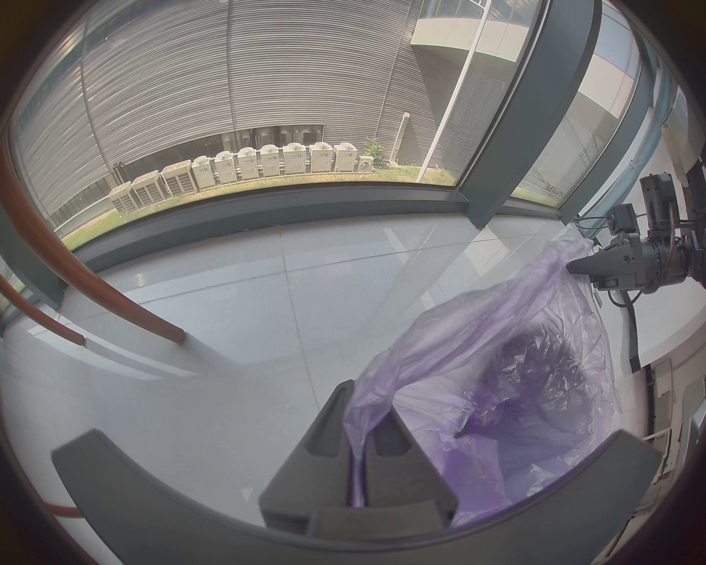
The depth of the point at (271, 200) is 419mm.
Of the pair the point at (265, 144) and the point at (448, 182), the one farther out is the point at (448, 182).
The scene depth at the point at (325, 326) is 333mm.
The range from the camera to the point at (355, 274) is 399mm.
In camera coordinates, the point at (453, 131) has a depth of 479mm.
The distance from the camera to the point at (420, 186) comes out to 574mm.
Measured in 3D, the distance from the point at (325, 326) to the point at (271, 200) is 326mm.
